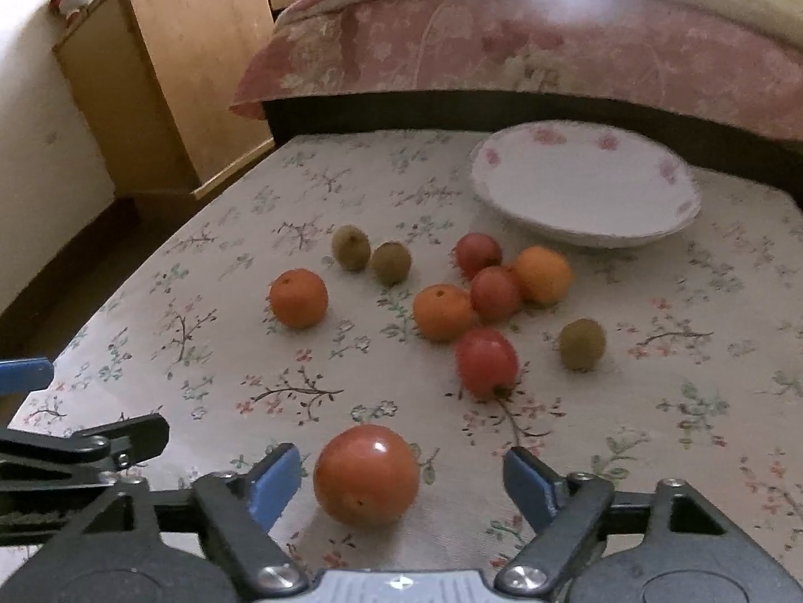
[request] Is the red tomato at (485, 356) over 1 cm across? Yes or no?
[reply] yes
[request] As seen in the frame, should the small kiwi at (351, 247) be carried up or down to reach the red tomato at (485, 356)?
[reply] down
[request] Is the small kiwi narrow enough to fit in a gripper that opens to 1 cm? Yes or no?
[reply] no
